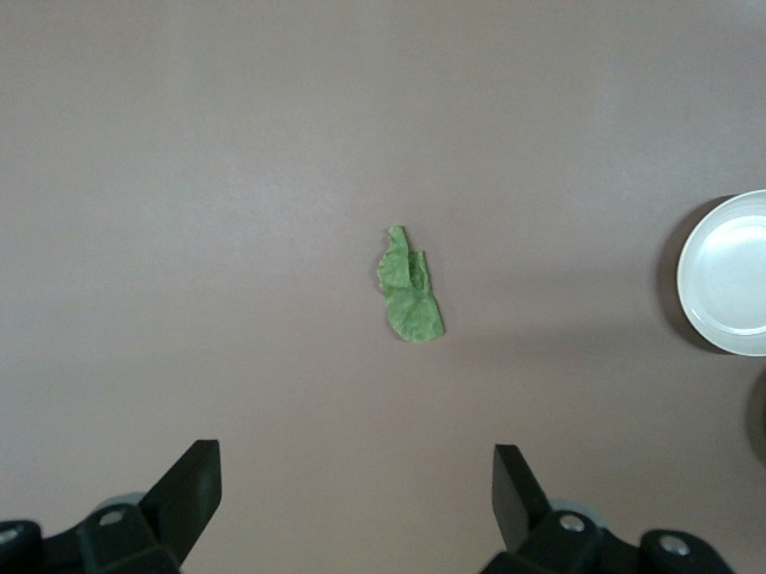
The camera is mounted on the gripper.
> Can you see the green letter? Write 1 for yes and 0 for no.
0
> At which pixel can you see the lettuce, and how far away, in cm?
column 409, row 285, 58 centimeters
